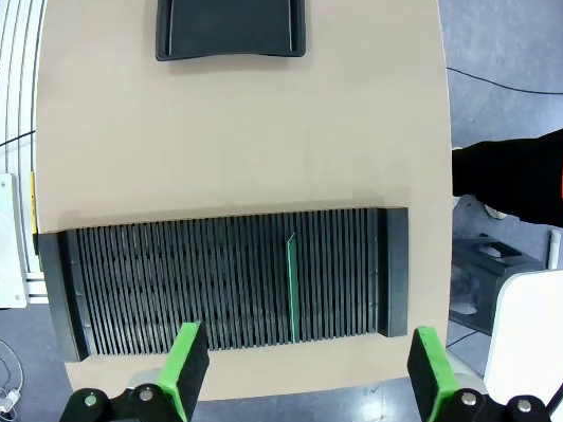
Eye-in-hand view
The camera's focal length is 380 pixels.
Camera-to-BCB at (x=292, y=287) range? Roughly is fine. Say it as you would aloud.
forty-nine centimetres
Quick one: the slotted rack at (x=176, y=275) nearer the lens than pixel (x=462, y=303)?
yes
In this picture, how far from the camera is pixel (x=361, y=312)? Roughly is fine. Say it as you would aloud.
fifty centimetres
